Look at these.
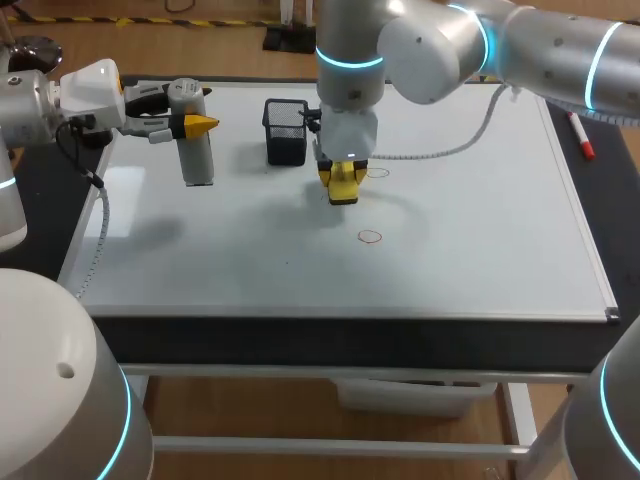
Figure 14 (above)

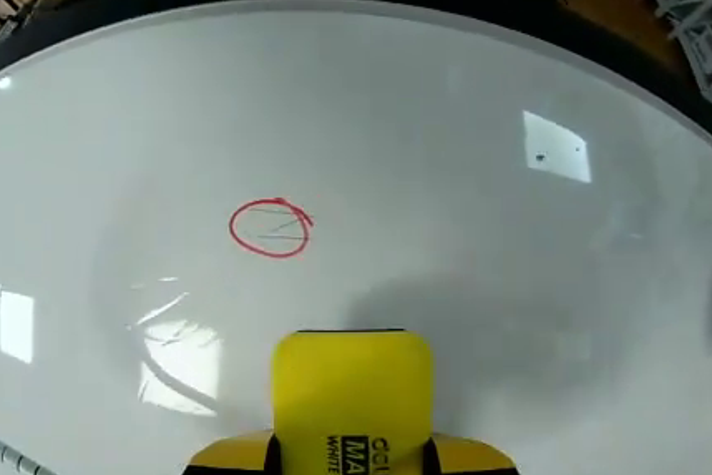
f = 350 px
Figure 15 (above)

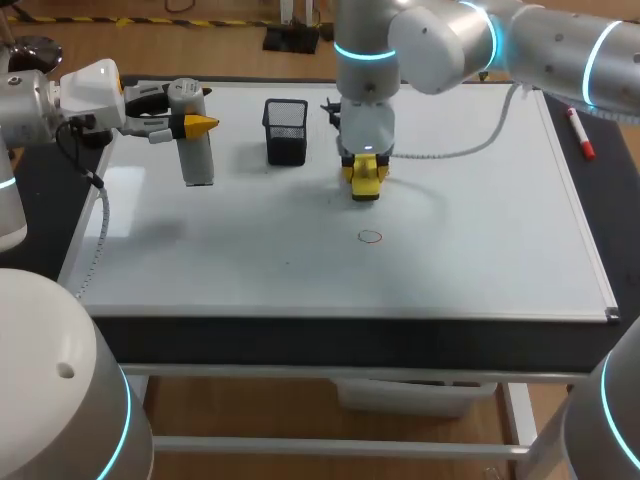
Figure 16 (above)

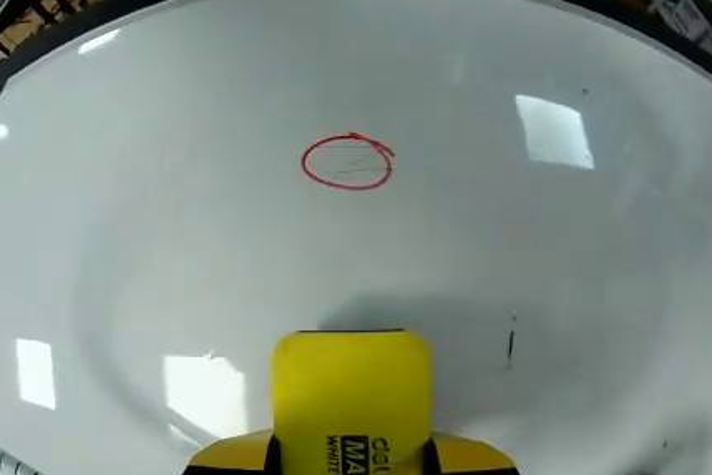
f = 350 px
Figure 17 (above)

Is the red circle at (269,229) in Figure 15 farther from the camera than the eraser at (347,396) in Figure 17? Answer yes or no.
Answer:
Yes
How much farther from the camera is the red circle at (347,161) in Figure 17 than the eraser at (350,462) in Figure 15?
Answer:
5.8 cm
